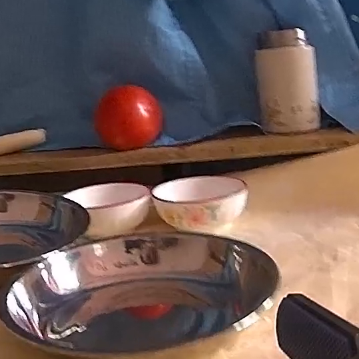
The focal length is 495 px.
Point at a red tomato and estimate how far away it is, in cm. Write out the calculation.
Location: (128, 117)
Edges: (94, 122), (162, 113)
Span in the image = sqrt((162 - 94)^2 + (122 - 113)^2) = 69 px
Actual span ≈ 7.2 cm
Depth = focal length * actual span / span in the image = 495 * 7.2 / 69 = 51.7 cm
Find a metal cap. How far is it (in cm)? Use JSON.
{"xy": [282, 38], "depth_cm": 47.9}
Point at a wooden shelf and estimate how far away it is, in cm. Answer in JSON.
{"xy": [180, 150], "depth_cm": 48.4}
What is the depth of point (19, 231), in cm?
40.4
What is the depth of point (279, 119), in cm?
48.8
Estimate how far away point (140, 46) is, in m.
0.519
